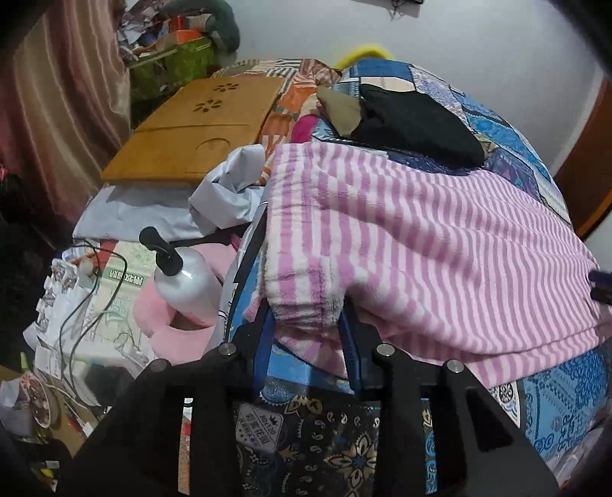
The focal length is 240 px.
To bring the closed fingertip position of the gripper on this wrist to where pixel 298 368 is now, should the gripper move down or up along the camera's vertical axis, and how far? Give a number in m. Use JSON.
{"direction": "down", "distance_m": 0.039}

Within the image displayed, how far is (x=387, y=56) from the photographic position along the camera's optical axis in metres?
1.053

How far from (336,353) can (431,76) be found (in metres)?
0.892

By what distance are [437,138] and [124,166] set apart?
585 millimetres

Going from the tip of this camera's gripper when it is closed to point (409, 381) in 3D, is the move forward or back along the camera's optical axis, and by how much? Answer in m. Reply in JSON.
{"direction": "back", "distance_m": 0.071}

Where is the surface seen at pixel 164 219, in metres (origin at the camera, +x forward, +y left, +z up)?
(0.367, 0.257, 0.049)

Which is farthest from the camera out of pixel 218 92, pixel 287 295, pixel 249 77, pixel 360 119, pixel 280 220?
pixel 249 77

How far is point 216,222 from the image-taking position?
12.75 inches

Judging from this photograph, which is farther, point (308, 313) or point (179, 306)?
point (179, 306)

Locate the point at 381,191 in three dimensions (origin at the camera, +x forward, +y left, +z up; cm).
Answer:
(17.4, -5.9, 4.3)

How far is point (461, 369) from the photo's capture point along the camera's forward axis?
6.1cm

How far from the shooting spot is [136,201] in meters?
0.395

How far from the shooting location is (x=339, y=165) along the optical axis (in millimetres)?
188

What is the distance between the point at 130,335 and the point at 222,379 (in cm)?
34.4

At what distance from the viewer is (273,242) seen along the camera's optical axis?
0.458 feet

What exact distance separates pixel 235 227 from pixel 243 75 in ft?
2.283

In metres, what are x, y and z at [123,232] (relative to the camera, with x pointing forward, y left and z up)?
(0.363, 0.366, 0.029)

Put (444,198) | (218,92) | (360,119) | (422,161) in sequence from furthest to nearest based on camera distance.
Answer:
(218,92)
(360,119)
(422,161)
(444,198)

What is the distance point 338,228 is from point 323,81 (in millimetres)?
898

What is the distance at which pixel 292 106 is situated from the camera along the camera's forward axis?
669mm

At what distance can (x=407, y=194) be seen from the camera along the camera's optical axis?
0.179 metres

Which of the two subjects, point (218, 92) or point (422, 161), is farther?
point (218, 92)

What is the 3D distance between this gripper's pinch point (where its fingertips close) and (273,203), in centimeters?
7.7

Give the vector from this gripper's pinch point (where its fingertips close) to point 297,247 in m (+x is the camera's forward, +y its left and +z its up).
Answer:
(0.006, 0.005, 0.034)

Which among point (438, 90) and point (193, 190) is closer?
point (193, 190)

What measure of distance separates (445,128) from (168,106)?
0.673 meters

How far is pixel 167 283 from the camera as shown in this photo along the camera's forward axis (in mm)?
216
